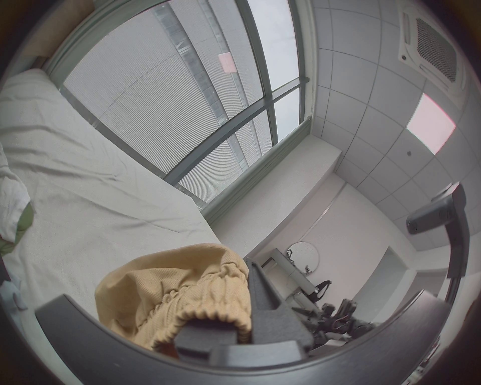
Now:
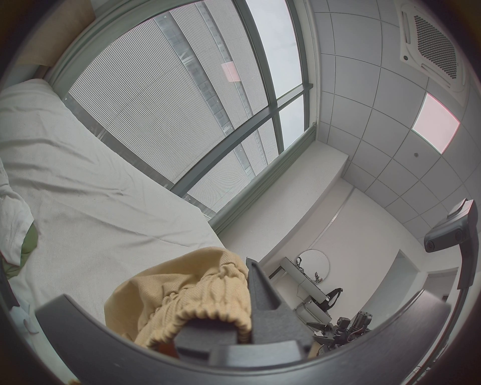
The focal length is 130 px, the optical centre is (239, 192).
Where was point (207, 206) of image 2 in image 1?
[199, 196]
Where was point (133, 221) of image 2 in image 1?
[125, 205]
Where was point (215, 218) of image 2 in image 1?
[207, 208]
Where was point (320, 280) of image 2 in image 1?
[310, 272]
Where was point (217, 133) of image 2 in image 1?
[212, 123]
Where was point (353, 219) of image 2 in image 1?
[344, 213]
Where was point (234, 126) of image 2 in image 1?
[228, 117]
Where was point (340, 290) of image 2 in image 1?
[329, 282]
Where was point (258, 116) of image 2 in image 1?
[252, 107]
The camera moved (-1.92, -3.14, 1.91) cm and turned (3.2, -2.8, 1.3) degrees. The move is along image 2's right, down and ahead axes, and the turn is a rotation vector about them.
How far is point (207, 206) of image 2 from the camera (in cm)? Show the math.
Same point in image 1: (199, 196)
Lens distortion: small
Without the rotation = (199, 196) rotated by (-3.2, 2.8, -1.3) degrees = (206, 204)
Disparity in y = 204 − 206 = -2 px, too small to triangulate
Depth by eye ≈ 176.1 cm
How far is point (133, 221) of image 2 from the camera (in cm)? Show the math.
Same point in image 1: (125, 205)
Lens distortion: too large to triangulate
Depth by eye ≈ 46.0 cm
